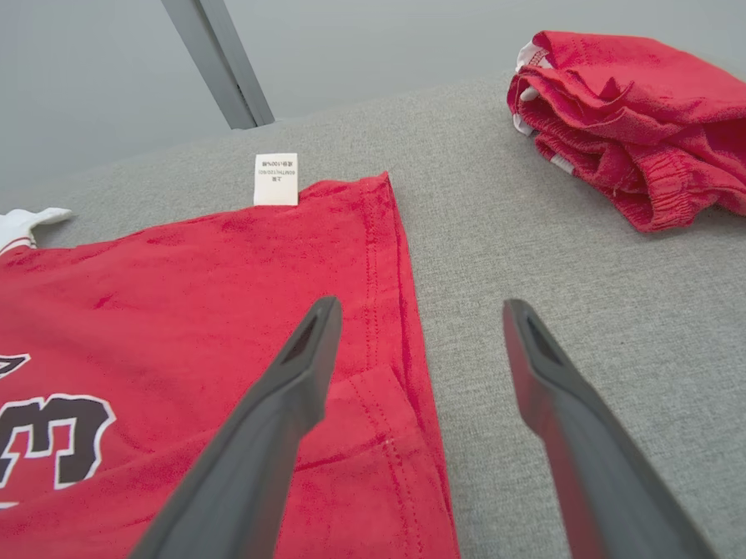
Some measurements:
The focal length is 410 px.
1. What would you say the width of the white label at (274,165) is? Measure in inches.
About 1.0 inches across.
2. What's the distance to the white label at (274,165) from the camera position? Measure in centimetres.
Looks like 24.7 centimetres.
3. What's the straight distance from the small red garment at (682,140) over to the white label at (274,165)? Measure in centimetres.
Roughly 21.5 centimetres in a straight line.
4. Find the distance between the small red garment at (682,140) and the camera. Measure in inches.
I'd say 7.5 inches.
